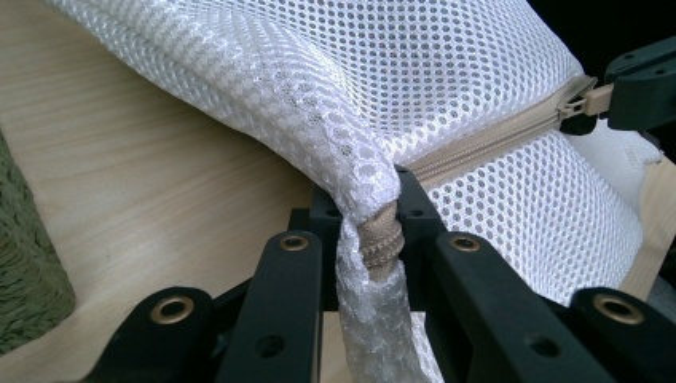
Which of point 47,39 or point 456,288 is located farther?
point 47,39

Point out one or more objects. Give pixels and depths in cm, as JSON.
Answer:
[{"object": "tan zipper", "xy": [479, 147], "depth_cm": 15.1}]

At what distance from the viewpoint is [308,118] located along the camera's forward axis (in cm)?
9.7

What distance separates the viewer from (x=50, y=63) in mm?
189

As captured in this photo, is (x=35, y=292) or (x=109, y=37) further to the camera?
(x=109, y=37)

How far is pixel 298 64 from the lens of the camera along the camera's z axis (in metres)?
0.109

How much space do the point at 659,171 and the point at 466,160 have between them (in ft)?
1.138

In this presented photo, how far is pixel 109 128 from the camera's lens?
0.595 ft

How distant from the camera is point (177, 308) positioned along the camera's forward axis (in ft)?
0.203

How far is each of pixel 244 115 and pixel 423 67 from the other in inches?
3.61

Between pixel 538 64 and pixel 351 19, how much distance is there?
9.2cm

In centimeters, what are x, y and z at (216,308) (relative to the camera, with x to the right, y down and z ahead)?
(-2.3, 2.2, 6.4)

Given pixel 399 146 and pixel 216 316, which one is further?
pixel 399 146

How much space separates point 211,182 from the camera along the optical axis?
185mm

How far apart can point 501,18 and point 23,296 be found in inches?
8.76

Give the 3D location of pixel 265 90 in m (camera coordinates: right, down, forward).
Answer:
(-0.021, -0.030, 0.101)

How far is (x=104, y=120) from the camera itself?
183 millimetres

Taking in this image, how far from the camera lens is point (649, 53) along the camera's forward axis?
5.45 inches
